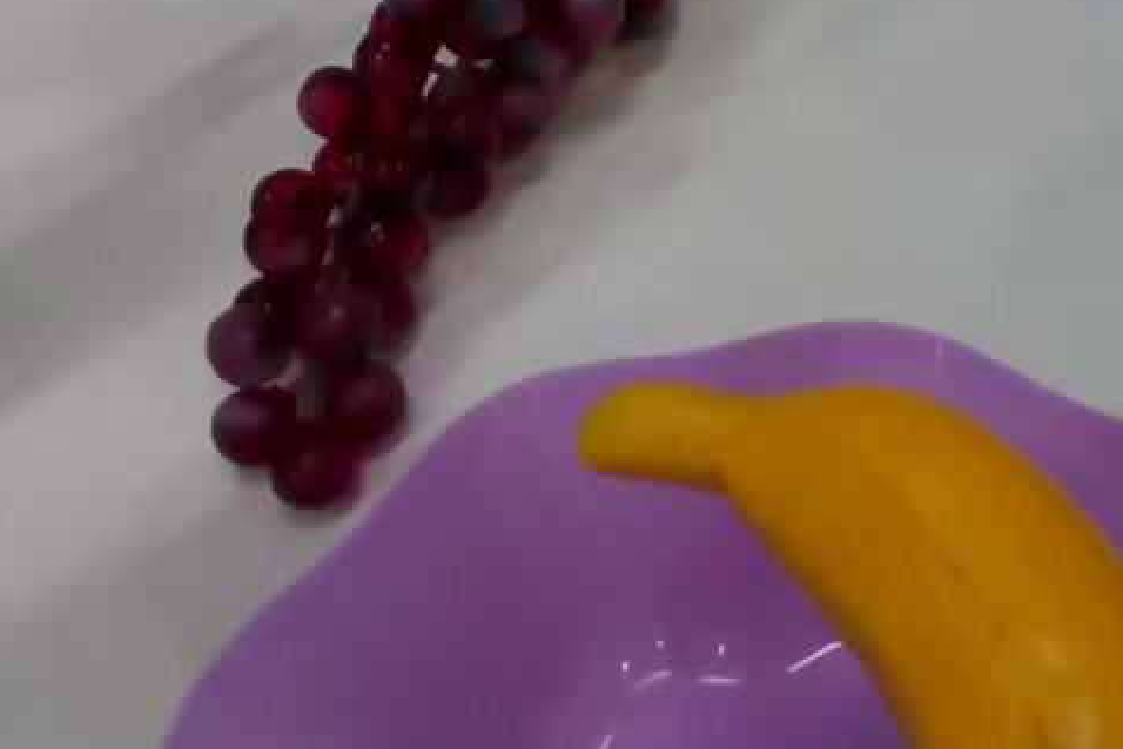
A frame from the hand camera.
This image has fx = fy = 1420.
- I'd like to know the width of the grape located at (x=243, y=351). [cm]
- 1.5 centimeters
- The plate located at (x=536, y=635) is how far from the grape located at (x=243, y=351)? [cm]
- 9.9 centimeters
